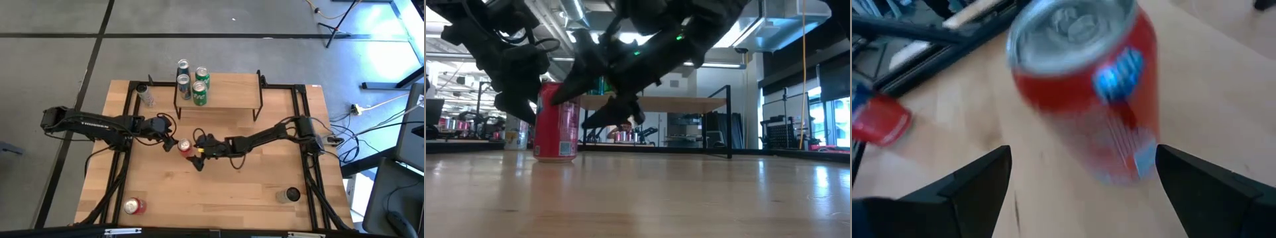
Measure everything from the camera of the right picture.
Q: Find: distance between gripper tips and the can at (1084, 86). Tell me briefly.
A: The can at (1084, 86) is located 4.0 cm from the end effector's fingertips.
